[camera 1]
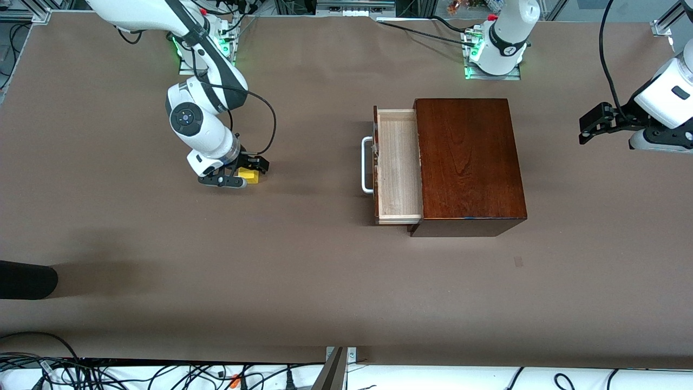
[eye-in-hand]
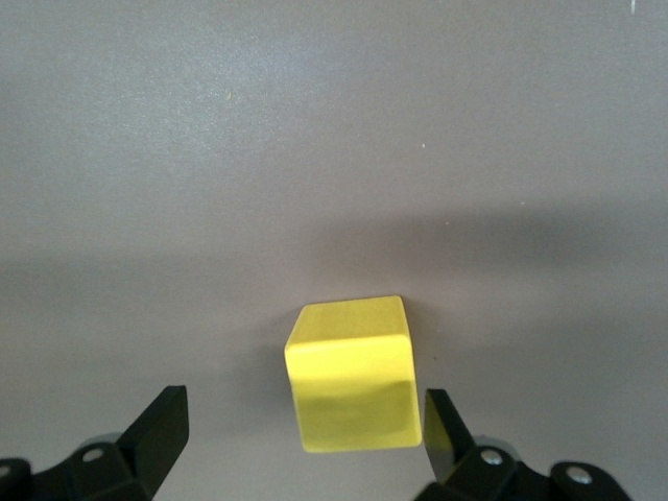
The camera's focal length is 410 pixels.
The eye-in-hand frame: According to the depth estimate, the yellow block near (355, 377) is 6 inches from the camera.
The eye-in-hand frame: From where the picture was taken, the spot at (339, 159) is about 7 inches away.
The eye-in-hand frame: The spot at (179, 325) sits 8 inches from the camera.
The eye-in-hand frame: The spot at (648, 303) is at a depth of 7 inches.
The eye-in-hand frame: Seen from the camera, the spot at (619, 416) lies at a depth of 8 inches.
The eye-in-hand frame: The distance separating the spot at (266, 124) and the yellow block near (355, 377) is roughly 5 inches.
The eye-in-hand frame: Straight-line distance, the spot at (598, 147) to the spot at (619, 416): 5 inches.
